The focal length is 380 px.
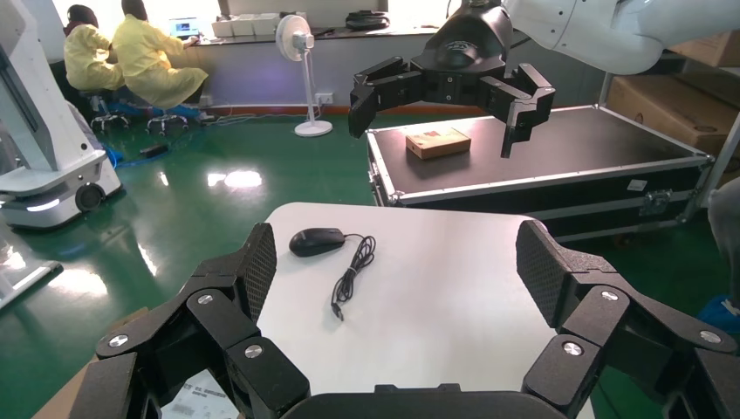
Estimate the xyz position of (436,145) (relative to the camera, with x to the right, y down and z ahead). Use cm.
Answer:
(27.9, -29.2, 161.0)

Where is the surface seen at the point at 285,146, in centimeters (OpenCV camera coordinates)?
(-71.6, -57.2, 319.5)

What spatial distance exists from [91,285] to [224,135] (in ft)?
6.120

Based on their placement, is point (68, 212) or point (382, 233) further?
point (68, 212)

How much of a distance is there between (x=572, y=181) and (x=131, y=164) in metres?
2.945

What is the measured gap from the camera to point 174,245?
206.0cm

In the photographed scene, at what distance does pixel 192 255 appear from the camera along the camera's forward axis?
1990 mm

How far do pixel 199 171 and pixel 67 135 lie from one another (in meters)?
0.789

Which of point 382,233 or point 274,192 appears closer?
point 382,233

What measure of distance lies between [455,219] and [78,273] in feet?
6.415

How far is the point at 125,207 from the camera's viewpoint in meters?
2.360

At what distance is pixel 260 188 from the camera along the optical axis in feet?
8.544

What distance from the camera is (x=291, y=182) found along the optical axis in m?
2.698

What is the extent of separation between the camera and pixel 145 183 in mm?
2600

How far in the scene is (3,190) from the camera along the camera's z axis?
2.048 metres

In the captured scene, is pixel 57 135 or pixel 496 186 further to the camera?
pixel 57 135

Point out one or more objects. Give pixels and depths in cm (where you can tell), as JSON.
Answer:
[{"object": "black flight case", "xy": [541, 157]}, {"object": "mouse", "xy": [317, 242], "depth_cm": 72.2}]

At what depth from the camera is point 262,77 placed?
3.640 meters
